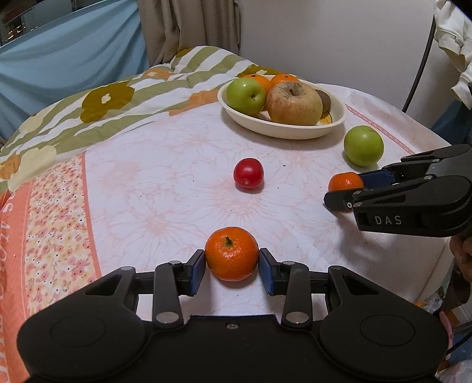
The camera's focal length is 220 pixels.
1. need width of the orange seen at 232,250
About 35 mm
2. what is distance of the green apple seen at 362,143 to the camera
About 218 mm
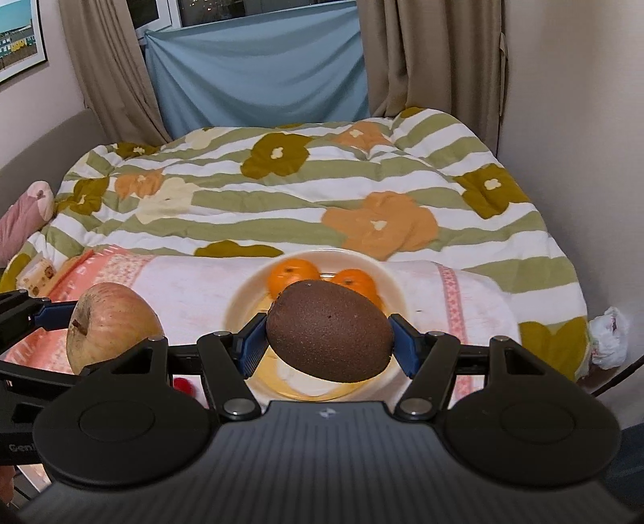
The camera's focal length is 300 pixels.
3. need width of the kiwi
About 56 mm
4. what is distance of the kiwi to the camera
About 116 mm
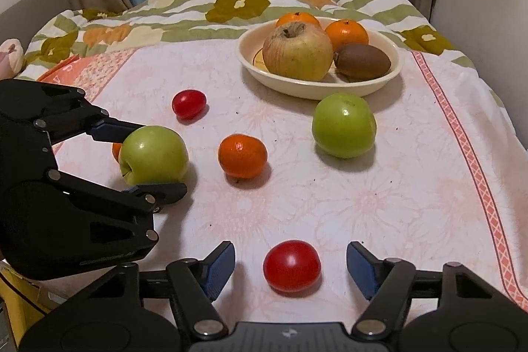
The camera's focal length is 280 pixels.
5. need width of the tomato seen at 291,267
About 33 mm
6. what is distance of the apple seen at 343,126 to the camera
About 199 mm
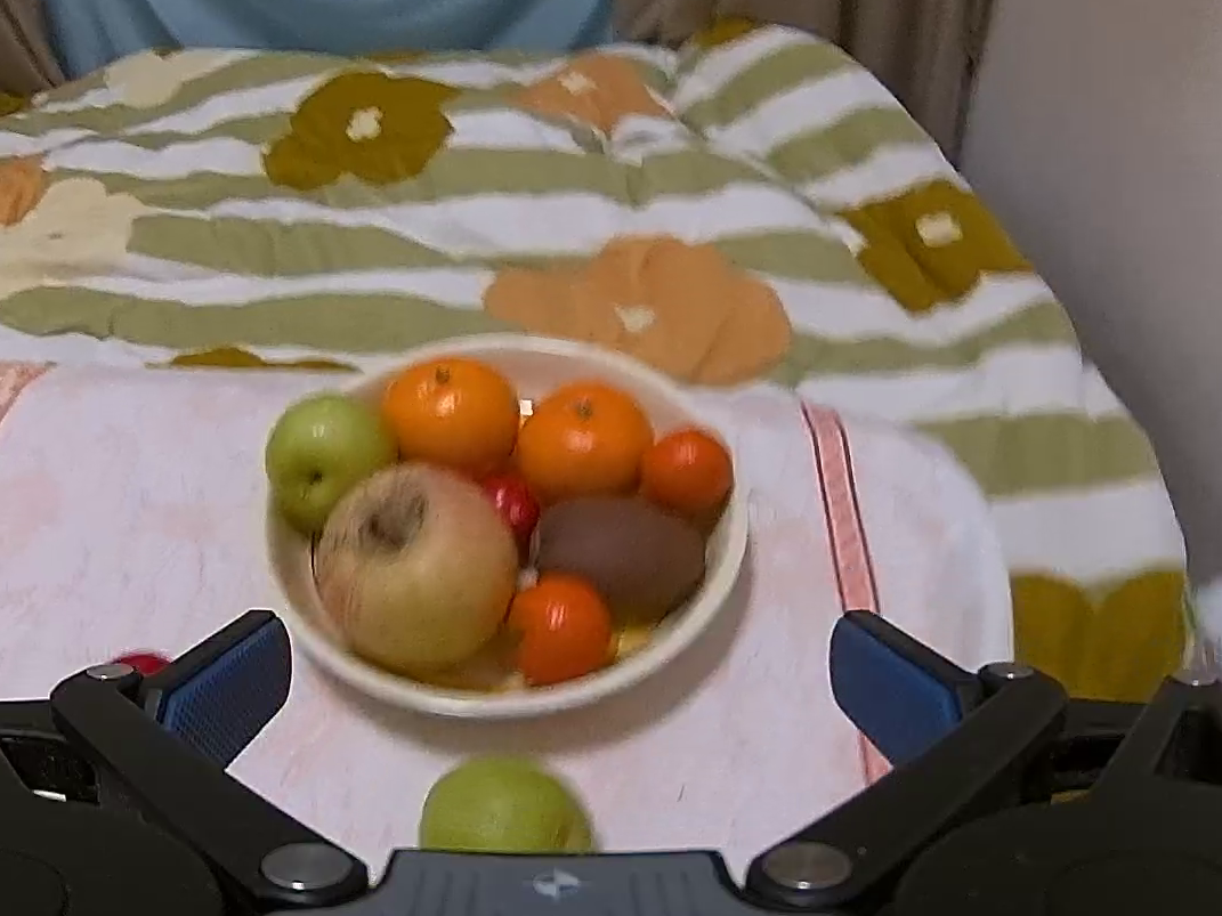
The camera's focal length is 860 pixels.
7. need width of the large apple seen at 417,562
About 67 mm
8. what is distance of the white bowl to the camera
About 408 mm
